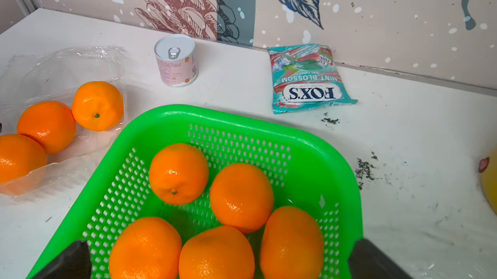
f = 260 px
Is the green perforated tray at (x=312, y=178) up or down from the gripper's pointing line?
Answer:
down
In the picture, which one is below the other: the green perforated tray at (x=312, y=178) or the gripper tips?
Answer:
the gripper tips
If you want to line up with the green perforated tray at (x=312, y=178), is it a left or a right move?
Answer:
right
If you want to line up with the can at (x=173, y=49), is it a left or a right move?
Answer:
left
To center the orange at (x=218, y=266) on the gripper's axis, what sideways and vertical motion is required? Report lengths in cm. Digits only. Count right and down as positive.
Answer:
-0.3, 14.8
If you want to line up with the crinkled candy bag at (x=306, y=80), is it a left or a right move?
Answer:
right
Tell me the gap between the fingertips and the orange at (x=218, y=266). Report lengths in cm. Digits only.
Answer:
17.4
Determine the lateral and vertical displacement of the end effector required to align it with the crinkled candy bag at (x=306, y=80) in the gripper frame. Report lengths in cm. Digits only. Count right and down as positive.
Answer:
14.7, 8.4
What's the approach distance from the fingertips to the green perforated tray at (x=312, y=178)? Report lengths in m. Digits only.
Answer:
0.176
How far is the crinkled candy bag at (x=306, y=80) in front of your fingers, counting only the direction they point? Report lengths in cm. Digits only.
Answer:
36.5
